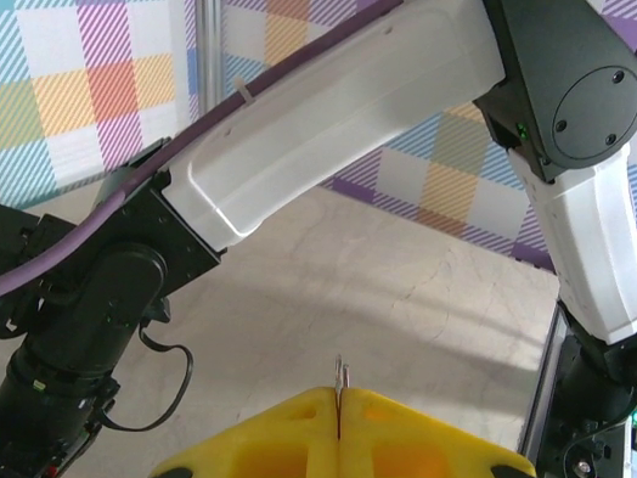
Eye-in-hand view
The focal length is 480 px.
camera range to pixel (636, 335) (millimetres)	379
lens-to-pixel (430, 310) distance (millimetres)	597
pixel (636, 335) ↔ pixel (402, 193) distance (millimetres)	519
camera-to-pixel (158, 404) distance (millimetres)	447
